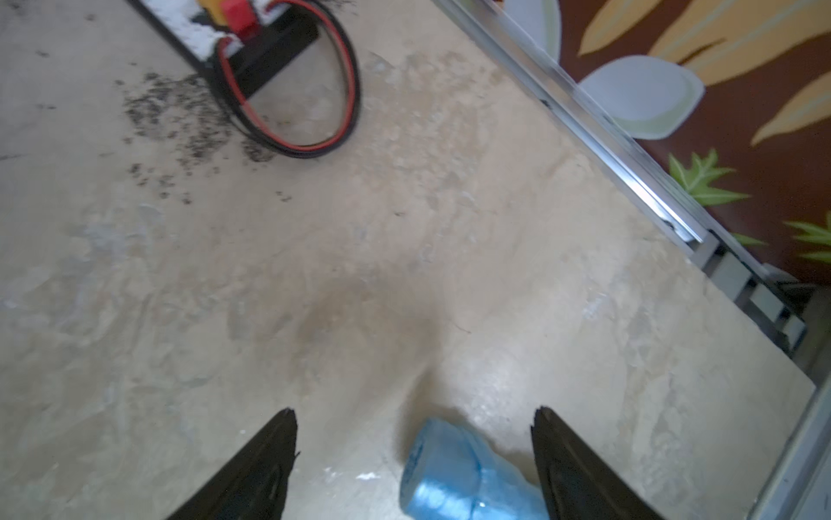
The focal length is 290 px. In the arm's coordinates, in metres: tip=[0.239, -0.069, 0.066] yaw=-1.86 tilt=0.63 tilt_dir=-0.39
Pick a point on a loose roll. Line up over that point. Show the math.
Loose roll: at (455, 477)
Going straight down, the gripper lands at: (406, 381)
Gap right in the image: about 0.018 m
Gap up in the image: about -0.028 m
Image right, in the arm's axes = (cos(yaw), sin(yaw)) = (cos(-1.86), sin(-1.86)) = (-0.285, -0.958)
Image up, in the arm's axes = (-sin(yaw), cos(yaw)) = (0.958, -0.285)
Move = gap right * image right + gap up * image up = 0.018 * (-0.285, -0.958) + (-0.028) * (0.958, -0.285) = (-0.032, -0.009) m
Goal = tip + move = (0.239, -0.069) + (-0.032, -0.009) = (0.207, -0.078) m
Length of the move = sqrt((-0.032)^2 + (-0.009)^2) = 0.033 m
Lined up before the move (within 0.02 m)? 0.033 >= 0.02, so no
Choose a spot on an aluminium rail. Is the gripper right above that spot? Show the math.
Aluminium rail: at (629, 148)
Going straight down, the gripper lands at: (406, 381)
Gap right in the image: about 0.162 m
Gap up in the image: about 0.146 m
Image right, in the arm's axes = (cos(yaw), sin(yaw)) = (cos(-1.86), sin(-1.86)) = (-0.285, -0.958)
Image up, in the arm's axes = (-sin(yaw), cos(yaw)) = (0.958, -0.285)
Move = gap right * image right + gap up * image up = 0.162 * (-0.285, -0.958) + 0.146 * (0.958, -0.285) = (0.094, -0.197) m
Goal = tip + move = (0.239, -0.069) + (0.094, -0.197) = (0.333, -0.266) m
Length of the move = sqrt(0.094^2 + (-0.197)^2) = 0.218 m
Lined up (within 0.02 m)? 0.218 >= 0.02, so no
